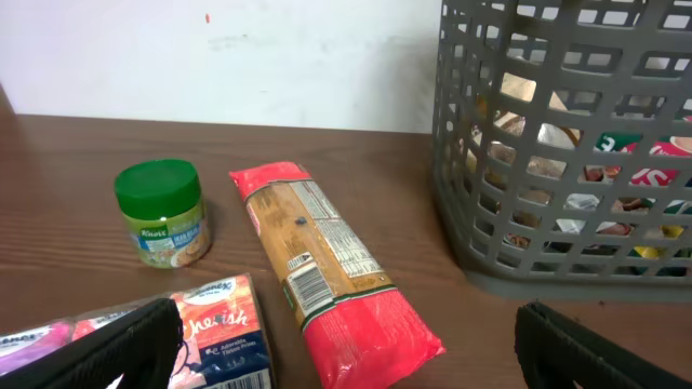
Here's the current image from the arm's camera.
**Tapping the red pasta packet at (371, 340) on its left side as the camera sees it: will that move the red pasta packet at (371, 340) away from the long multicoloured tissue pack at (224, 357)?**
yes

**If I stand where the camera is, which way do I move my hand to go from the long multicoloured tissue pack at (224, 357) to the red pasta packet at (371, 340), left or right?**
right

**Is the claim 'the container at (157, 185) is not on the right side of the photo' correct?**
yes

